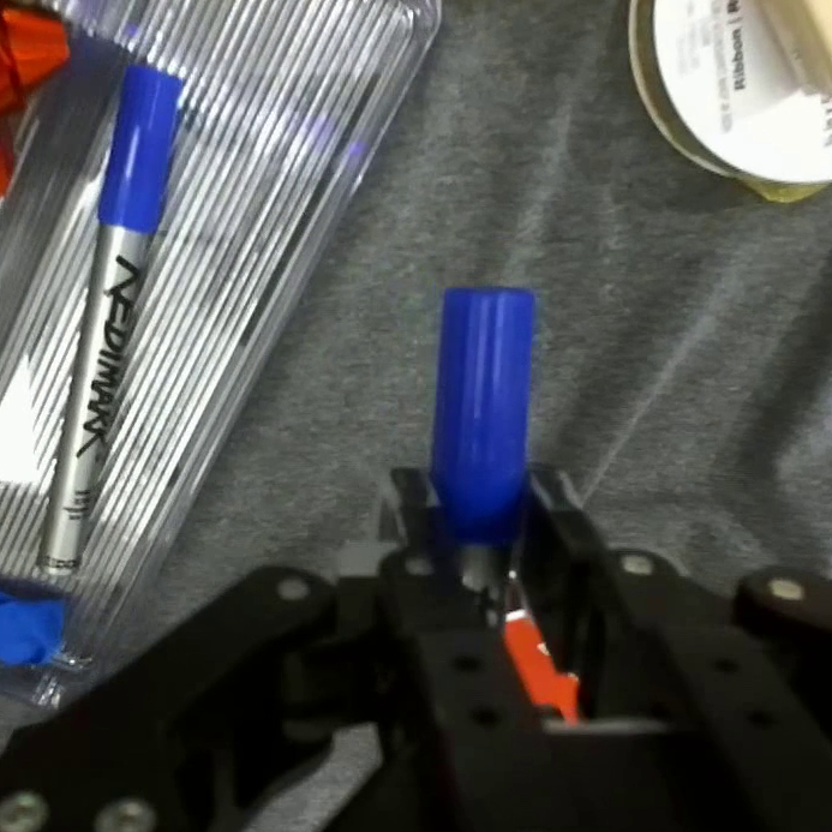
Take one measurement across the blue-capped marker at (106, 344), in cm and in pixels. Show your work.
Real span ~ 16.5 cm
Endpoints: (66, 573), (154, 70)
Span in the image = sqrt((154 - 66)**2 + (573 - 70)**2) = 511 px
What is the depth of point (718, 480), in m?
0.310
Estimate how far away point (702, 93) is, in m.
0.250
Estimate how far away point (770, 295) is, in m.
0.288
